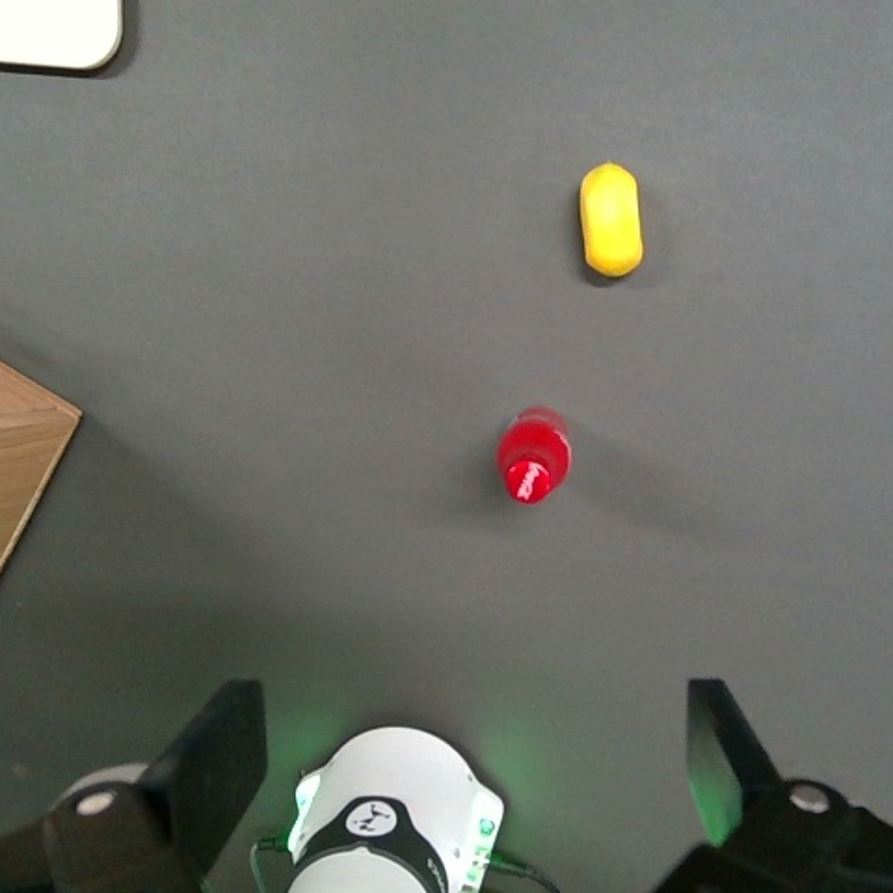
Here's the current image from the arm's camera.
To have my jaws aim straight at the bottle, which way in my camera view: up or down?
Up.
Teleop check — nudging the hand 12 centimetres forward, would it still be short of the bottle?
Yes.
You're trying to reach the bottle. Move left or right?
Right.
